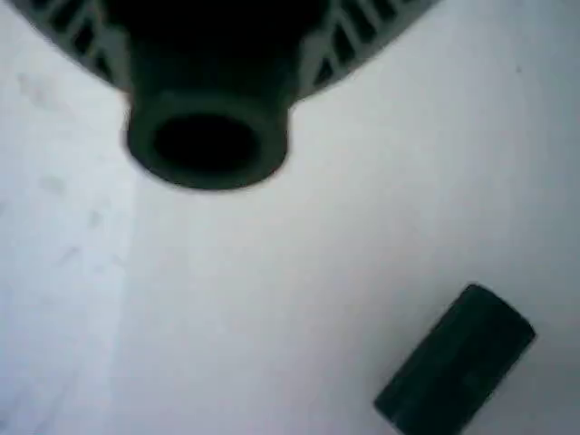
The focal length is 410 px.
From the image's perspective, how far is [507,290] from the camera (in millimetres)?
227

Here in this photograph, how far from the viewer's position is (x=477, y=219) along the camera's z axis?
223 millimetres

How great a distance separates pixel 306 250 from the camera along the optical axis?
220 millimetres

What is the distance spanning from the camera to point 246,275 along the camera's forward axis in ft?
0.723

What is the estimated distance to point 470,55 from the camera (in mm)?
213

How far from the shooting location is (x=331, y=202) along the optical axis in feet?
0.715

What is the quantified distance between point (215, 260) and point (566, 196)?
194mm

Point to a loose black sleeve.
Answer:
(453,367)

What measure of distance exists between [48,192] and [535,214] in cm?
25.8

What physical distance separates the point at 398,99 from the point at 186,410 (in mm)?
203

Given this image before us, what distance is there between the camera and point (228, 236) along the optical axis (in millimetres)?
218

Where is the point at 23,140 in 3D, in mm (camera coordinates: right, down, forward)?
(-139, -39, 207)

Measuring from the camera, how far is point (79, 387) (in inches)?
8.70

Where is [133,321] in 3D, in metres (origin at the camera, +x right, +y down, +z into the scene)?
(-0.089, 0.055, 0.220)

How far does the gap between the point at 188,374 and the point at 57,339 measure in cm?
7.2
